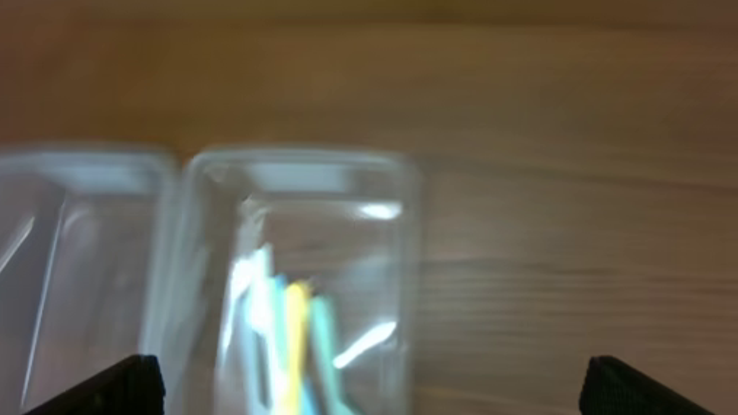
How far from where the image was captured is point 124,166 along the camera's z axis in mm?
408

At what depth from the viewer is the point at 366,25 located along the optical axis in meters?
0.52

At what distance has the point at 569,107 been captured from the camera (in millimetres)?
473

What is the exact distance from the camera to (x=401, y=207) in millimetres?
464

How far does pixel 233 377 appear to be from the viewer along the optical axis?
438mm

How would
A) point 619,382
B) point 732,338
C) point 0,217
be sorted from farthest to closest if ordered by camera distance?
point 0,217 → point 732,338 → point 619,382

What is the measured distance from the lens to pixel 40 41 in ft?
1.86

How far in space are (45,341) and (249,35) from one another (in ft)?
1.27

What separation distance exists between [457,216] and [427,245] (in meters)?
0.04

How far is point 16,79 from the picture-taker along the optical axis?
55.6 centimetres

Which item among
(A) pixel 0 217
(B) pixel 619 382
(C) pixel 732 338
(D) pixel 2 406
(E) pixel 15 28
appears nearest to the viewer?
(B) pixel 619 382

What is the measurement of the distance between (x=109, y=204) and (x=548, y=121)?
46.2 cm

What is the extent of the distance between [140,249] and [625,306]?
46.9 centimetres

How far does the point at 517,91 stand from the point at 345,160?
21.3cm

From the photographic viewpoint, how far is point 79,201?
0.50 meters

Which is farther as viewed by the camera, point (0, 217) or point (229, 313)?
point (0, 217)

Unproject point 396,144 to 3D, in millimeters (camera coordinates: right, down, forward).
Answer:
(28, -64, 482)

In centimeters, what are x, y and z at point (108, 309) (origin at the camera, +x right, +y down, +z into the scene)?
(-26.2, 10.2, 46.9)

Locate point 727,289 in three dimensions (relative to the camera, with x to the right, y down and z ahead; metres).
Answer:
(0.315, 0.072, 0.415)

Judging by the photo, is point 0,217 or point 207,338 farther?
point 0,217

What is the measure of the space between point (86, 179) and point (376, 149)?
0.28m

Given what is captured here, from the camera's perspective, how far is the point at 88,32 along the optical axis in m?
0.56

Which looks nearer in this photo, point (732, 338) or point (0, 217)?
point (732, 338)
